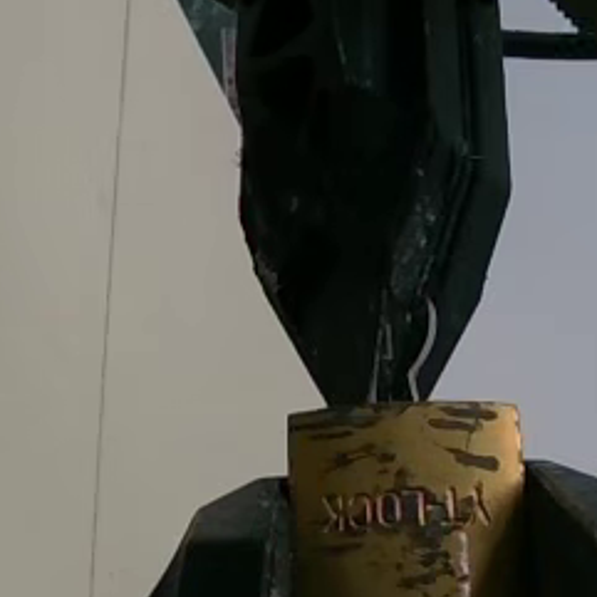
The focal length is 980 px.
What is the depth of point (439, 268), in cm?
10.5
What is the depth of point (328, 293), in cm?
10.5
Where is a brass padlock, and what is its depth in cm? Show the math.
Pixel: (402, 489)
Edge pixels: (296, 527), (519, 517)
Span in the image = √((519 − 296)² + (527 − 517)²) = 223 px
Physical span ≈ 2.1 cm
Depth = focal length × physical span / span in the image = 980 × 2.1 / 223 = 9.2 cm
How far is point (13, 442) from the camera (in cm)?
33.2
